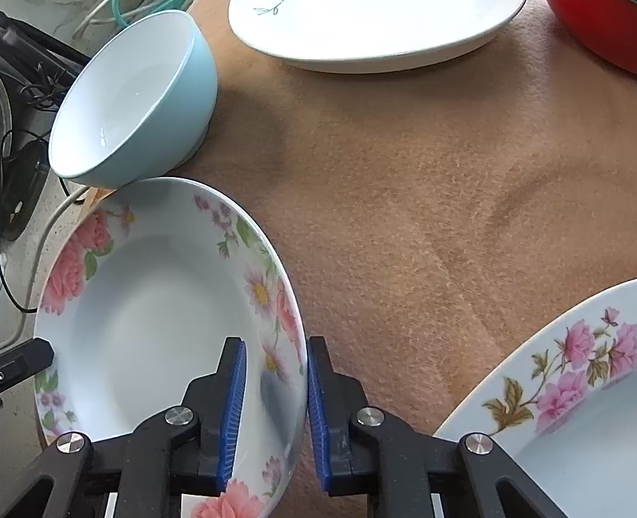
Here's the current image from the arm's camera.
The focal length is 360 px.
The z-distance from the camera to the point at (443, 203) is 14 centimeters.
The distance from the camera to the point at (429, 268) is 14 centimeters.
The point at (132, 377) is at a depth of 17 centimeters.
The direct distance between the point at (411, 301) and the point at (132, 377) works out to 15 centimeters.
